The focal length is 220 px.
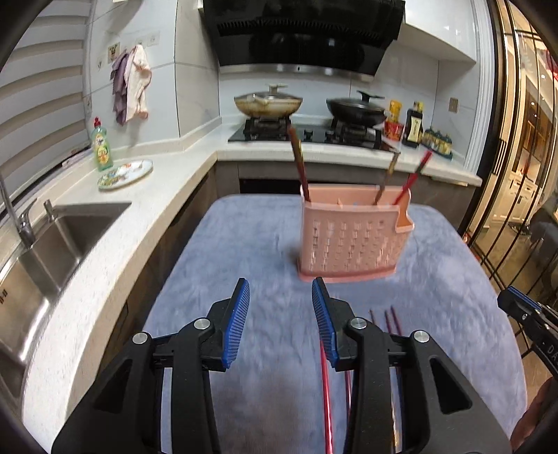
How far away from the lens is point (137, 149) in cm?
70.2

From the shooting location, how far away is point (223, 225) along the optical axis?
477 mm

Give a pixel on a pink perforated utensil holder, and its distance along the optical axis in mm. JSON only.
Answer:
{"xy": [349, 238], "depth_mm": 294}

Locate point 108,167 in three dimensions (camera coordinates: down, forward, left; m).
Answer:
(-0.239, 0.643, 0.695)

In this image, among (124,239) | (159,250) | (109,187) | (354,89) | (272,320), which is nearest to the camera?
(272,320)

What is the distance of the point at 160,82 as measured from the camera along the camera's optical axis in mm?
562

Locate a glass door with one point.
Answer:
[523,175]

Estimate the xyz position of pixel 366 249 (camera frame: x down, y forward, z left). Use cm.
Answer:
(3.4, 30.8, -13.2)

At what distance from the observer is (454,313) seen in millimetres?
265

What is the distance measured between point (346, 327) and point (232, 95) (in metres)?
1.348

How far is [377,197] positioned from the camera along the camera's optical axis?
1.036 feet

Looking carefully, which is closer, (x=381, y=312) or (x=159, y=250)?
(x=381, y=312)

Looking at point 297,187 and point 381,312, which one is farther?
point 297,187

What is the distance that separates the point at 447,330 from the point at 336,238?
25.5 centimetres

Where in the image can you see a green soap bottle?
(102, 147)

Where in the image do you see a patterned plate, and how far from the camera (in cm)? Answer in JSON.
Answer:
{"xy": [126, 173], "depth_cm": 55.0}

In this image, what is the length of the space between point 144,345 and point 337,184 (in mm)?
838

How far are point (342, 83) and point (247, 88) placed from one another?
56.6 centimetres

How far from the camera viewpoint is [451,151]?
94.5 cm

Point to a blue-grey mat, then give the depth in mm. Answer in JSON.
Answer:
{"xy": [251, 251], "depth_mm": 408}

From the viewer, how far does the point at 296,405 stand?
18.9 centimetres

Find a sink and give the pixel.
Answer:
[59,238]

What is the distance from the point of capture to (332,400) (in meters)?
0.192
